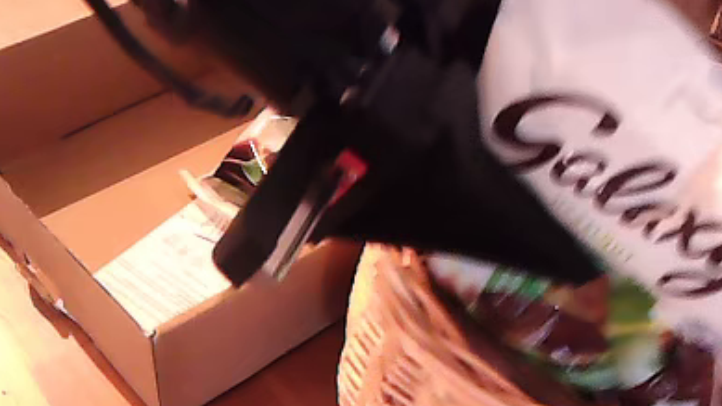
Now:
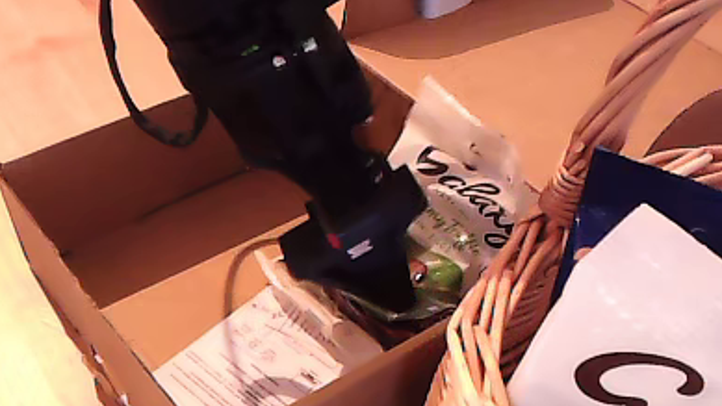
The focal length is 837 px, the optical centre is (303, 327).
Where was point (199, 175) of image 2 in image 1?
[122, 97]
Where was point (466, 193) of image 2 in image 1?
hidden
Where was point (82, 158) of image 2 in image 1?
[4, 78]
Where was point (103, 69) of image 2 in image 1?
out of view
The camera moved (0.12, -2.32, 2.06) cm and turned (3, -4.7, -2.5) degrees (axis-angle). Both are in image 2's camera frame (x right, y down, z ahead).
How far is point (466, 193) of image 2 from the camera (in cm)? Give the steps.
In image 1: hidden, so can't triangulate
Depth by eye ~ 39.6 cm
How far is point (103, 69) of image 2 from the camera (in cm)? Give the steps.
In image 1: out of view, so can't triangulate
Depth by eye ~ 56.2 cm
